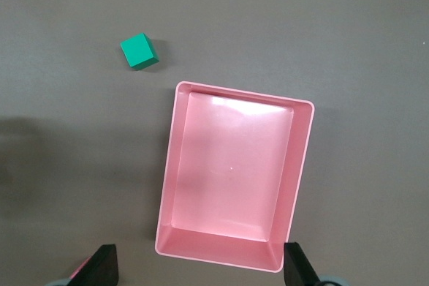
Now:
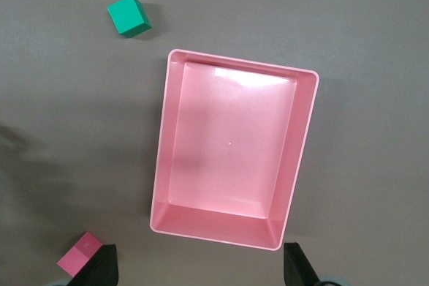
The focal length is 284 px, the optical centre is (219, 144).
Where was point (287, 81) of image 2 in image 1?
[285, 110]
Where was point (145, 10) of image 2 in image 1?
[154, 46]
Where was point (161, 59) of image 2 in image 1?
[167, 89]
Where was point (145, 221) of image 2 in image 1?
[150, 245]
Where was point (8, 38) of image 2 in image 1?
[26, 70]
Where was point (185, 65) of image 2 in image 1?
[190, 95]
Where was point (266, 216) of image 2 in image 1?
[267, 239]
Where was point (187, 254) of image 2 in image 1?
[189, 279]
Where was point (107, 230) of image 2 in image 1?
hidden
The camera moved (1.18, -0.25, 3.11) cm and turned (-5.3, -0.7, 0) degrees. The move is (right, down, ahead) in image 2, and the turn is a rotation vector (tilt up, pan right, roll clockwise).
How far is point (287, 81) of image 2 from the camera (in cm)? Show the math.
Same point in image 1: (285, 110)
Lens distortion: small
Without the rotation = (285, 110) rotated by (5.3, 0.7, 0) degrees = (290, 83)
Disparity in x = 290 − 287 = 3 px, too small to triangulate
Depth by eye ≈ 54.4 cm
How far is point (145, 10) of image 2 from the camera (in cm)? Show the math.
Same point in image 1: (154, 46)
Lens distortion: small
Without the rotation = (154, 46) rotated by (5.3, 0.7, 0) degrees = (155, 16)
Disparity in x = 155 − 145 = 10 px
Pixels from centre = 155 − 219 = -64 px
Depth = (focal length × move right − pixels from centre × move ahead) ÷ disparity = (284 × 1.18 − (-64) × 3.11) ÷ 10 = (335.12 − (-199.04)) ÷ 10 = 534.16 ÷ 10 = 53.4 cm
